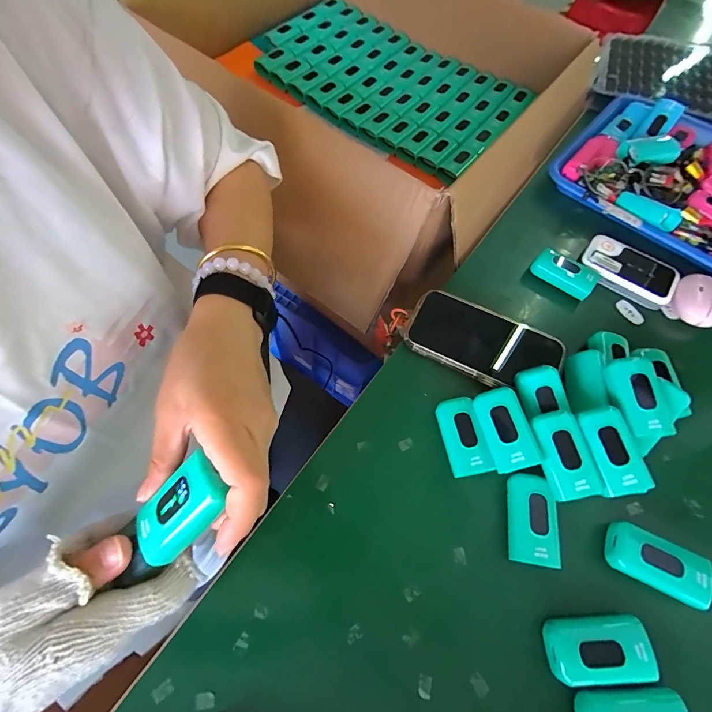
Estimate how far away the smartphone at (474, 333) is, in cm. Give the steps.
Edge pixels: (416, 307), (559, 369)
Actual span parallel to the image plane ≈ 15.7 cm
Span in pixels = √((559 - 416)² + (369 - 307)²) = 156 px
Focal length ≈ 360 px
Distance = focal length · actual span / span in pixels = 360 · 15.7 / 156 = 36.2 cm
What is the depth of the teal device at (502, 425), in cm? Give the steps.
Edge pixels: (491, 389), (520, 469)
Actual span parallel to the image plane ≈ 7.1 cm
Span in pixels = √((520 - 491)² + (469 - 389)²) = 85 px
Distance = focal length · actual span / span in pixels = 360 · 7.1 / 85 = 30.1 cm
